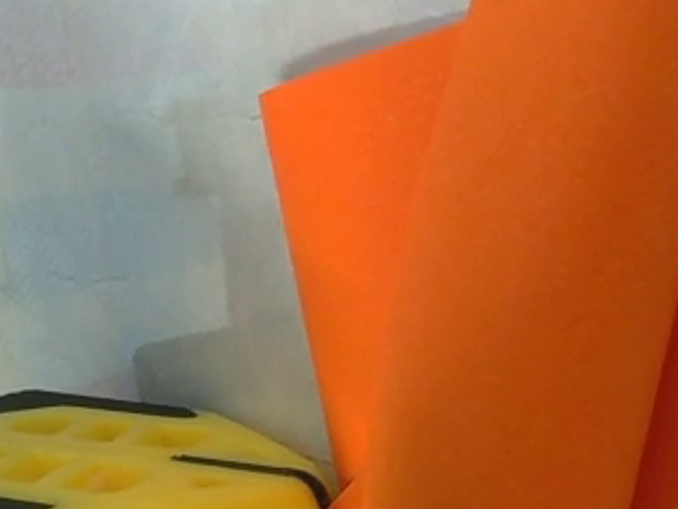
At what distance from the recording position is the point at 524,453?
3.15 inches

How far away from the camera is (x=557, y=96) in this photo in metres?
0.073

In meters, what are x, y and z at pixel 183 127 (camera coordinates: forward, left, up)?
(0.143, 0.026, 0.021)

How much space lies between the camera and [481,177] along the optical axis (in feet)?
0.257

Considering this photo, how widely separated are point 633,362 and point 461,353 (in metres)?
0.015

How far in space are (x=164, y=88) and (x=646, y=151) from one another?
0.095 metres

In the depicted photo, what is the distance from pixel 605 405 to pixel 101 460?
77 mm

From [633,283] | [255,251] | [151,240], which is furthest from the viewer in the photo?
[151,240]

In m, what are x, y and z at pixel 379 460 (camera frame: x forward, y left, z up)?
(0.089, -0.004, -0.022)

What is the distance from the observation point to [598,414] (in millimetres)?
77

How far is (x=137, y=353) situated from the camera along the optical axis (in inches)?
6.79

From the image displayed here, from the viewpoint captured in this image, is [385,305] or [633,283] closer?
[633,283]

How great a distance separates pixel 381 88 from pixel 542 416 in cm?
4.4

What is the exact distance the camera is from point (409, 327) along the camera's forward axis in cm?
8.5

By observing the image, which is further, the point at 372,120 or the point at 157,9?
the point at 157,9

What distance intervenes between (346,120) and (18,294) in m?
0.143

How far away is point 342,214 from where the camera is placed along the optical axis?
0.365 feet

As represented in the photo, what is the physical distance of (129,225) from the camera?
0.538ft

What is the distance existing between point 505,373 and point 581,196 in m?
0.018

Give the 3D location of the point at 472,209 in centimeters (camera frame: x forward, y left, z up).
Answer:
(7.9, -1.2, 0.4)

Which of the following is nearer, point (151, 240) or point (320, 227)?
point (320, 227)

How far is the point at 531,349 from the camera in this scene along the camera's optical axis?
7.7cm

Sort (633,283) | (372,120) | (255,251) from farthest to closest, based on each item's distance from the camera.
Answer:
(255,251)
(372,120)
(633,283)
